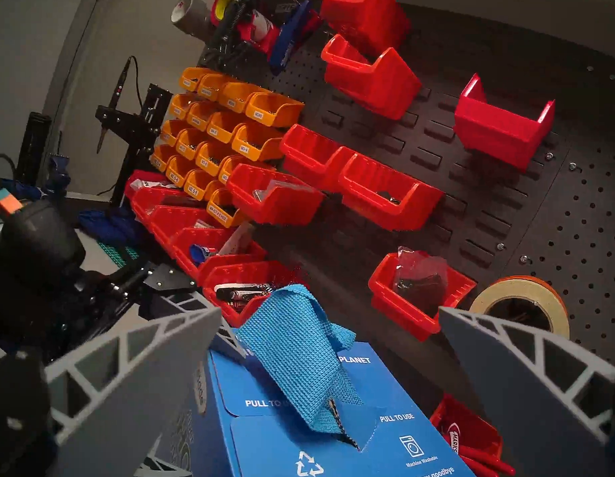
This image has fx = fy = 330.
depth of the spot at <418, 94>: 21 inches.
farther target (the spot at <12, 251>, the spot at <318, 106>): The spot at <318, 106>.
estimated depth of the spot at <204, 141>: 33 inches.
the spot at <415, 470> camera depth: 8 inches.
